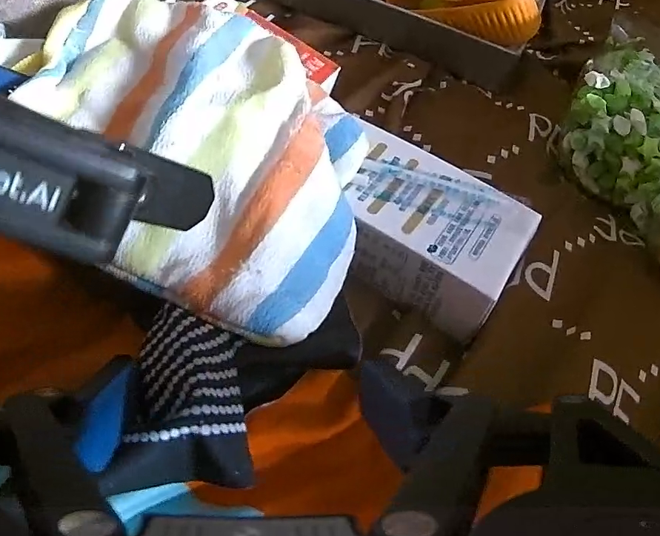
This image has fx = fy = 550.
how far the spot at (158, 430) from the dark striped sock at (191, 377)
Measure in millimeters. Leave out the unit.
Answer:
19
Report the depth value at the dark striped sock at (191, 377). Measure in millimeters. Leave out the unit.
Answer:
145
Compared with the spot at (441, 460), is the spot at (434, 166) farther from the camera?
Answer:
yes
